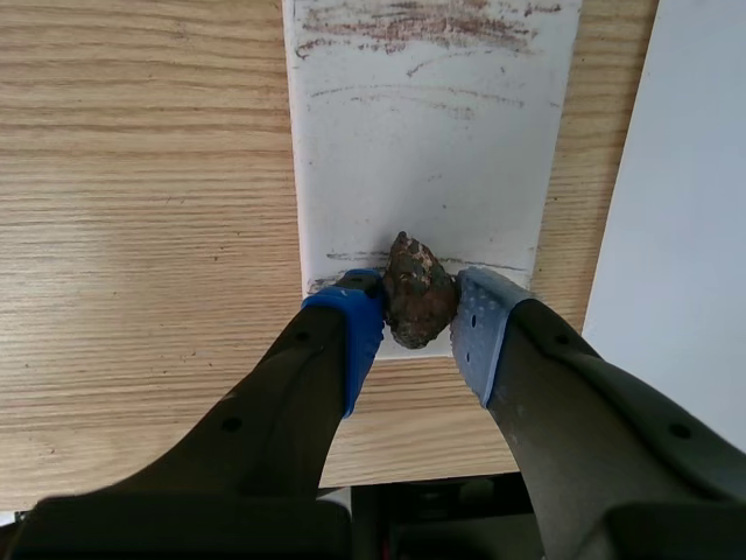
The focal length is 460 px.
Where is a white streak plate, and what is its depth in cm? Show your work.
Pixel: (431, 152)
Opposite edges: (294, 146), (554, 146)
Span in the image = 554 − 294 = 260 px
True span ≈ 5.8 cm
Distance from the camera = focal length × true span ÷ span in the image = 460 × 5.8 ÷ 260 = 10.3 cm
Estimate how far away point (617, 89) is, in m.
0.11
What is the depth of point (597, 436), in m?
0.08
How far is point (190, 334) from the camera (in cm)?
13.0
